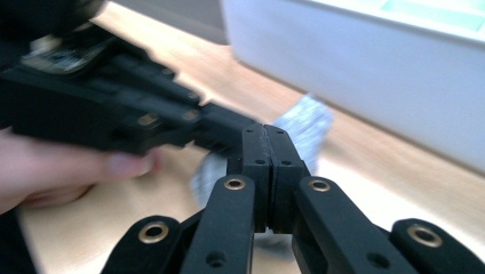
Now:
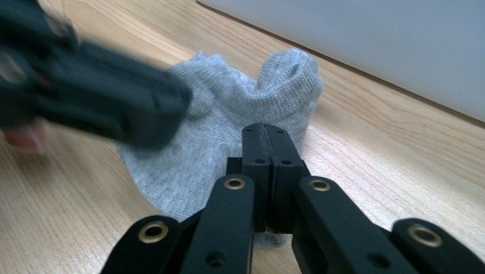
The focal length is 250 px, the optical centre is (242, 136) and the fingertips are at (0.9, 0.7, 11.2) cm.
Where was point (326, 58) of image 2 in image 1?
[346, 113]
